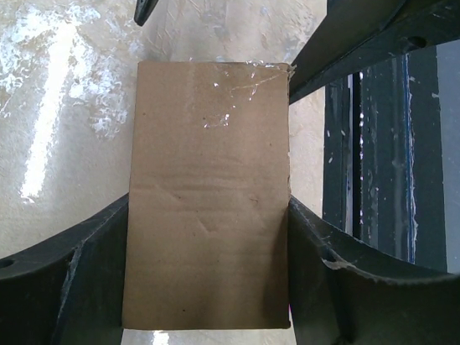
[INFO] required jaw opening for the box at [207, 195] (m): 0.061
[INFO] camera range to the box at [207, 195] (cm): 12.4
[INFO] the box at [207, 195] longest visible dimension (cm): 10.0
